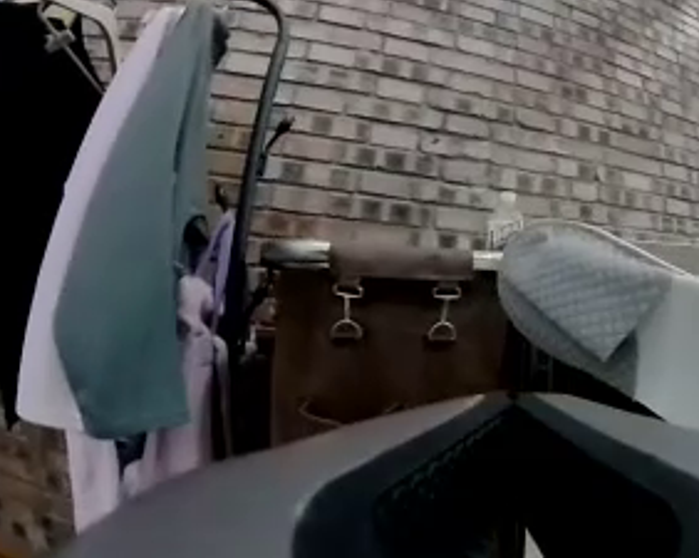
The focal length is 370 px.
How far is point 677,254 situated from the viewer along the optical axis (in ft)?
1.195

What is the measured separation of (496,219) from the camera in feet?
2.140

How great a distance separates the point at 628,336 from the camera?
0.192 meters

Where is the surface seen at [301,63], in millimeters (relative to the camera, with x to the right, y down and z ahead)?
(-147, -504, 859)

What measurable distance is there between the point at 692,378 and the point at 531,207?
77.6cm

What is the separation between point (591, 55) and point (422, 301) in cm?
104.5

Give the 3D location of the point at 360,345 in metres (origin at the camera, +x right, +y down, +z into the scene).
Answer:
(0.011, 0.074, 0.432)

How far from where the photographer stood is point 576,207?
849 millimetres

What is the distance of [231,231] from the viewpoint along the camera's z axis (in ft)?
2.044

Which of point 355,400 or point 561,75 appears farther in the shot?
point 561,75

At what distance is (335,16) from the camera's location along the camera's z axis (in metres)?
0.858

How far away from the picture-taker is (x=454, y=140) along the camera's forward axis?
85.4cm

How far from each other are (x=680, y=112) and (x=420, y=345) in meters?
1.270

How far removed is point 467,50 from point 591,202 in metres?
0.549

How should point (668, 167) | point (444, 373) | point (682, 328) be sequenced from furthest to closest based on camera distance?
point (668, 167) > point (444, 373) > point (682, 328)

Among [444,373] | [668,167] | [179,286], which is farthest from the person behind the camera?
[668,167]

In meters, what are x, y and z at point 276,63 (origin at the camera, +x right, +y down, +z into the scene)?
(-0.154, -0.372, 0.641)

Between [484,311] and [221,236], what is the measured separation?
1.366ft

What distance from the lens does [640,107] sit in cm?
84.8

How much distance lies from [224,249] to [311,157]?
0.347 m

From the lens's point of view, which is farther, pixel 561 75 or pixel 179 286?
pixel 561 75

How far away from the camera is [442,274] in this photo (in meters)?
0.397
